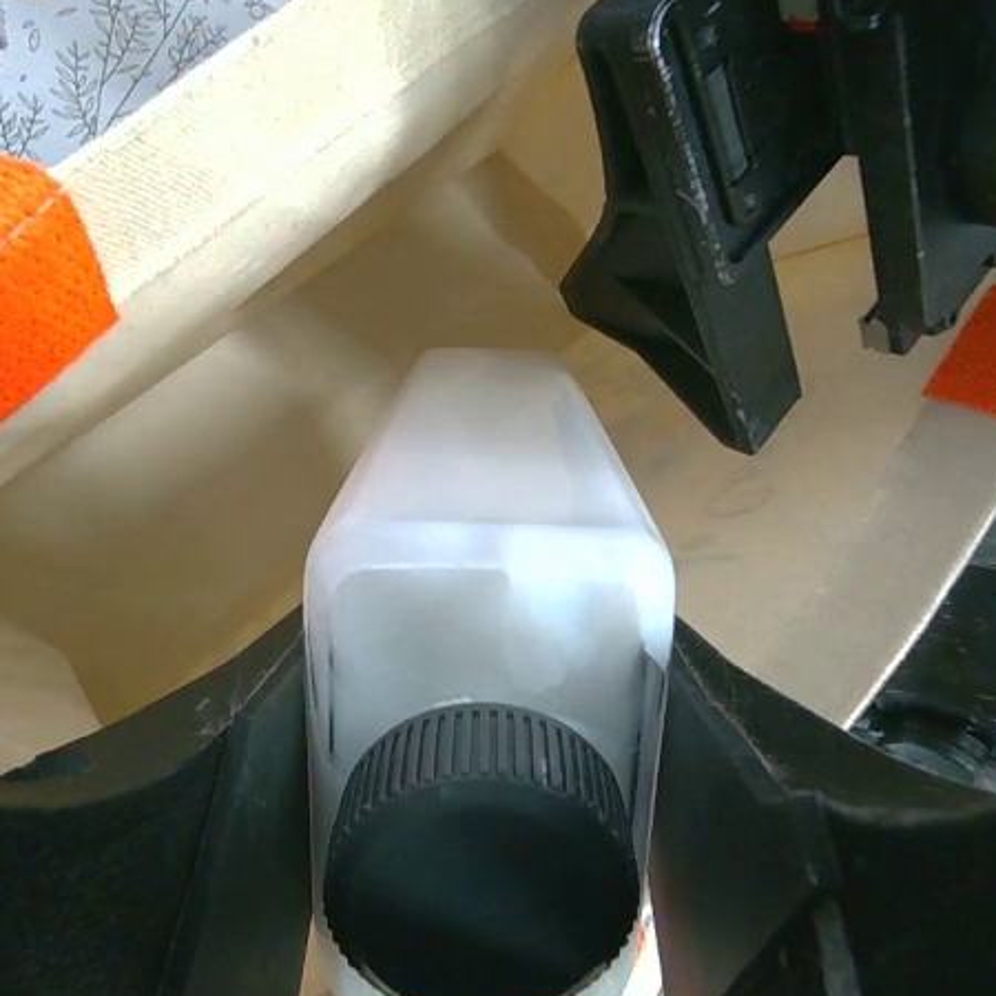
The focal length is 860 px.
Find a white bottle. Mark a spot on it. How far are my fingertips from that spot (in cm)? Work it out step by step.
Where the fingertips would meet: at (480, 608), depth ≈ 14.9 cm
White bottle: at (488, 576), depth ≈ 10.1 cm
Ahead = object depth - fingertip depth = 10.1 - 14.9 = -4.8 cm
Right of the fingertips ≈ 0.2 cm
Down from the fingertips ≈ -1.0 cm
Straight-line distance = √(ahead² + right² + down²) = √((-4.8)² + 0.2² + (-1.0)²) = 4.9 cm
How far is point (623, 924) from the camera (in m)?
0.093
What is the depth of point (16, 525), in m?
0.320
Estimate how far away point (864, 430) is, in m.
0.211
